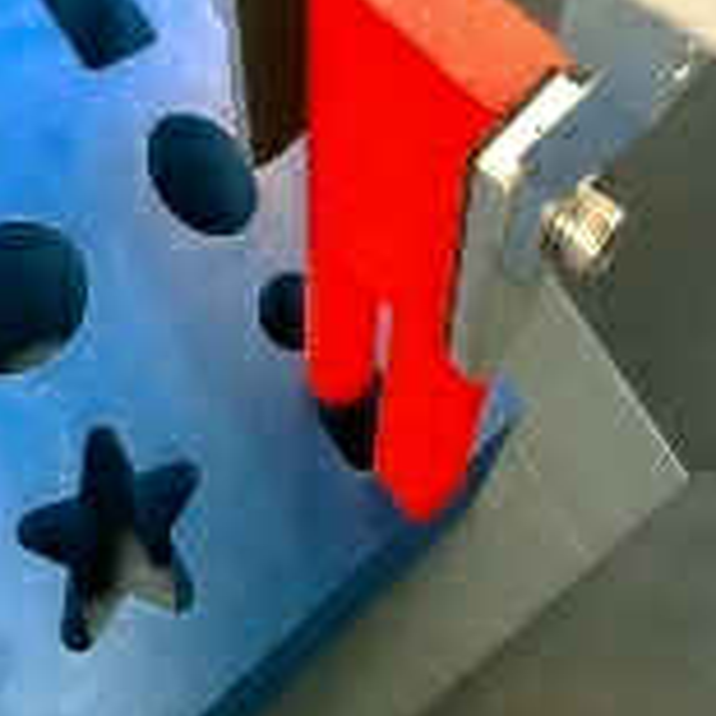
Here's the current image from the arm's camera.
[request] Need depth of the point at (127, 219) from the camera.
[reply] Its depth is about 0.223 m.
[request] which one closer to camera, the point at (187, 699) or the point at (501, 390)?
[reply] The closer one is the point at (187, 699).
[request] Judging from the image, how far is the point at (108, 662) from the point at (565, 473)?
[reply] Looks like 0.170 m.
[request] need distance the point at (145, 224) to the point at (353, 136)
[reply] It's about 0.110 m.
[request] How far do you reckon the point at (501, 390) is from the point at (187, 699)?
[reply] Just about 0.111 m.
